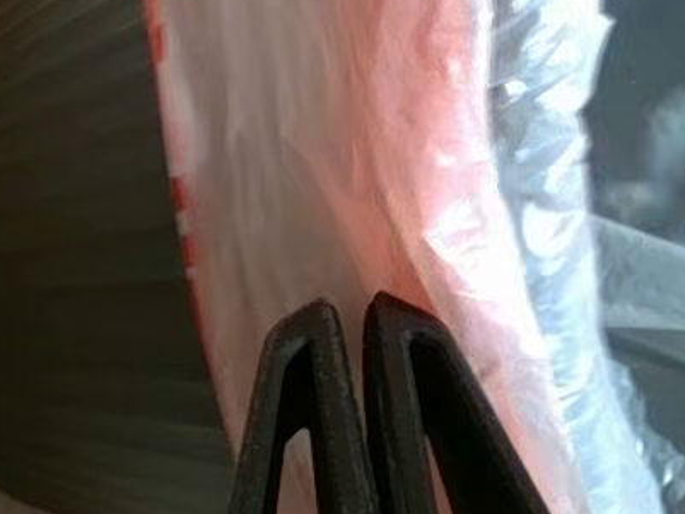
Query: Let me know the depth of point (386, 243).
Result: I'd say 0.117 m.
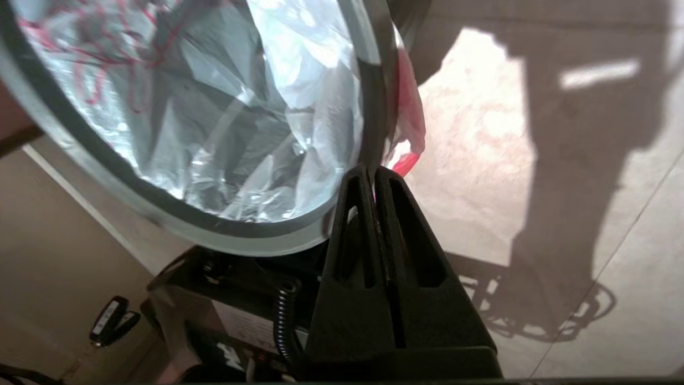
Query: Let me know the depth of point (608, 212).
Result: I'd say 0.431 m.
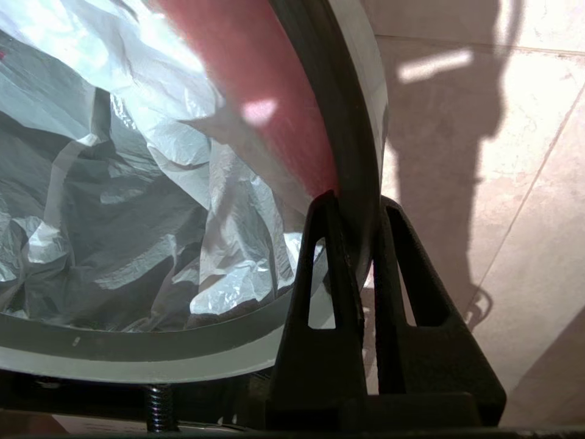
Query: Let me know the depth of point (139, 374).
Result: I'd say 0.203 m.
